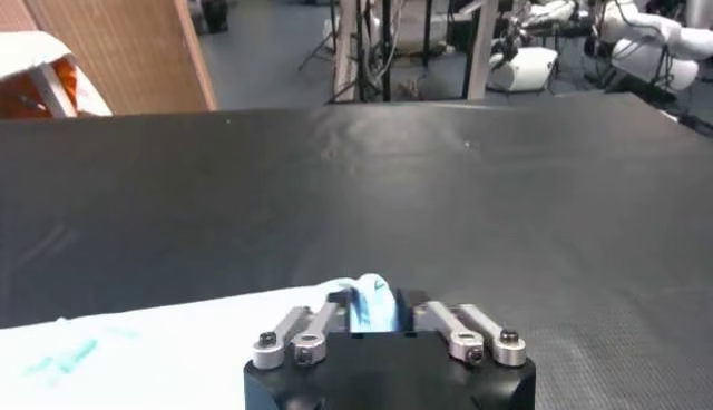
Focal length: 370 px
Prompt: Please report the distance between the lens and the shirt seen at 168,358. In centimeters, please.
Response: 20.7 centimeters.

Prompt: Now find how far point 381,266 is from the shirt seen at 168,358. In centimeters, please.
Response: 14.0 centimeters.

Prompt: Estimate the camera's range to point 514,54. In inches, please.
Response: 62.6 inches.

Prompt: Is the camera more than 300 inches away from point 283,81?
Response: Nope.

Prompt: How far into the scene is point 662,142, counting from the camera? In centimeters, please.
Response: 37.1 centimeters.

